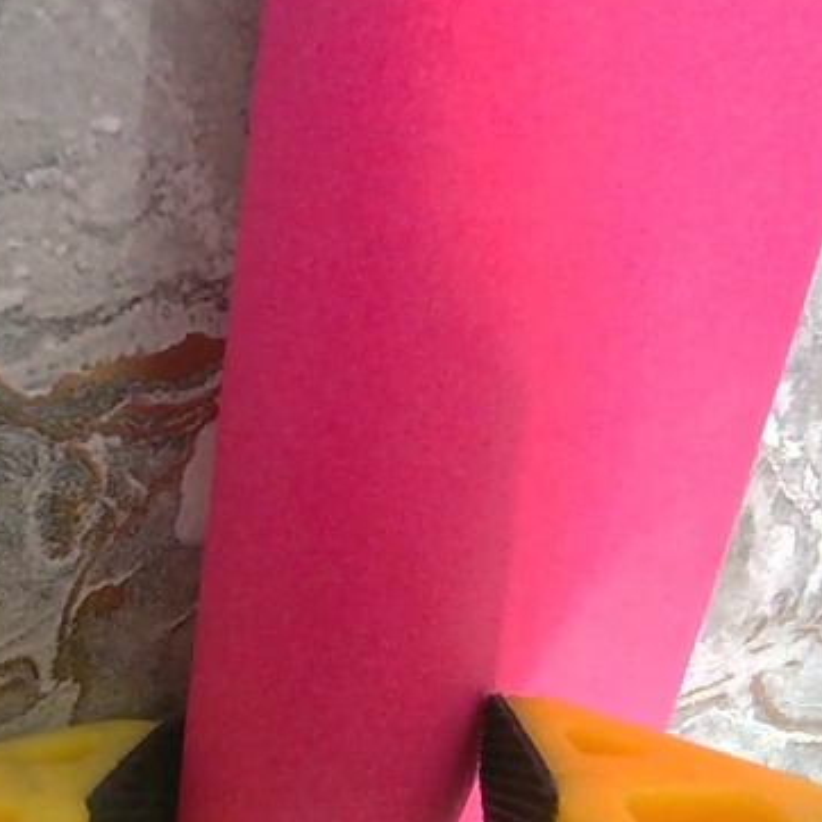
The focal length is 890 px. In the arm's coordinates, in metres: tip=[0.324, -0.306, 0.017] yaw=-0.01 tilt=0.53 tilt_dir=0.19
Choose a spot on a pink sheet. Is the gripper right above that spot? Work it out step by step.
Pink sheet: at (559, 94)
Going straight down, the gripper lands at: (318, 743)
Gap right in the picture ≈ 0.020 m
Gap up in the picture ≈ 0.063 m
Picture right, in the arm's axes = (cos(yaw), sin(yaw)) = (cos(-0.01), sin(-0.01)) = (1.000, -0.010)
Picture up, in the arm's axes = (-sin(yaw), cos(yaw)) = (0.010, 1.000)
Move = gap right × picture right + gap up × picture up = 0.020 × (1.000, -0.010) + 0.063 × (0.010, 1.000) = (0.021, 0.063) m
Target = tip + move = (0.324, -0.306) + (0.021, 0.063) = (0.345, -0.243) m
Length of the move = √(0.021² + 0.063²) = 0.066 m
Lined up (within 0.02 m)? 0.066 ≥ 0.02, so no
